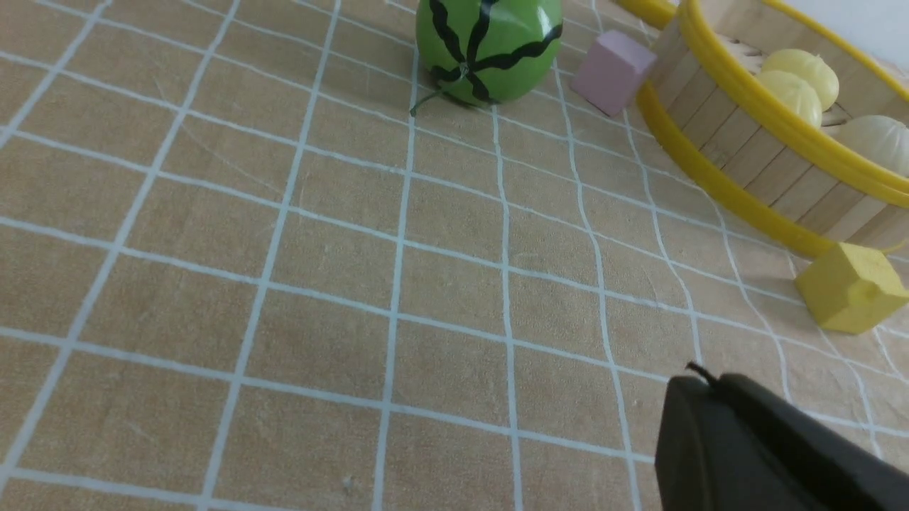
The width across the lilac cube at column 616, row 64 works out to 3.9 cm.
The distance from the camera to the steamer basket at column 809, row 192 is 37.5 cm.
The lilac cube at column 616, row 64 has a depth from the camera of 39.6 cm.
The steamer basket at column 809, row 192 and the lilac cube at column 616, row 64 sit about 13.6 cm from each other.
